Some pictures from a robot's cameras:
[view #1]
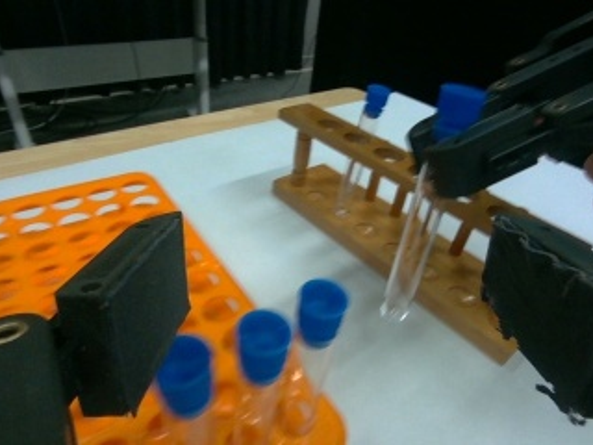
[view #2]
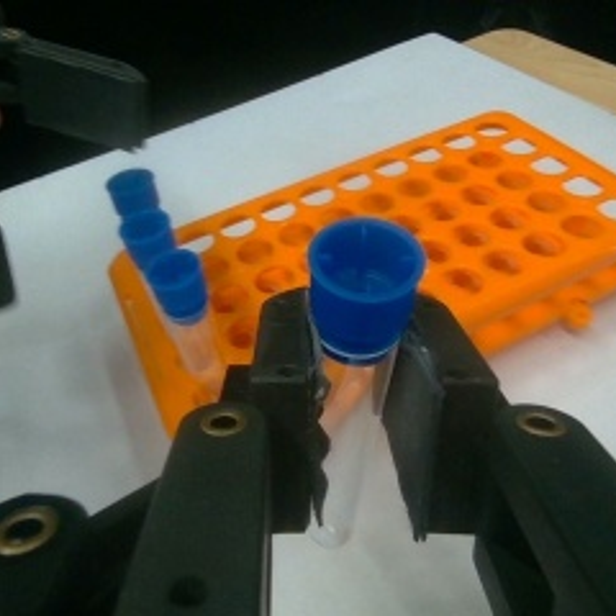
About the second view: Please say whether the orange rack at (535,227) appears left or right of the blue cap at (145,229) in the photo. right
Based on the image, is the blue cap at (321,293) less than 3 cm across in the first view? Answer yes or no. yes
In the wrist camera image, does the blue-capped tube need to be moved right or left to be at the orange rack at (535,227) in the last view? right
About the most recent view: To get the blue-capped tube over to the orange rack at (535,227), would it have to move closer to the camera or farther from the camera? farther
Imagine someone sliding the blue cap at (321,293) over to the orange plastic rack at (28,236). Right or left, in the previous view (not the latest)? left
